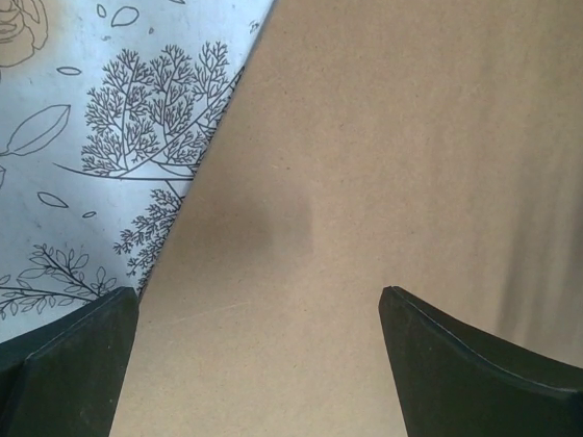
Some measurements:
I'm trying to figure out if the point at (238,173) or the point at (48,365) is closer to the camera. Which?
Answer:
The point at (48,365).
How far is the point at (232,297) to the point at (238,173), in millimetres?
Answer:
About 48 mm.
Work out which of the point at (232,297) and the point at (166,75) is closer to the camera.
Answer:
The point at (166,75).
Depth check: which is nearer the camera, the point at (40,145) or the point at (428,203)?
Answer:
The point at (40,145).
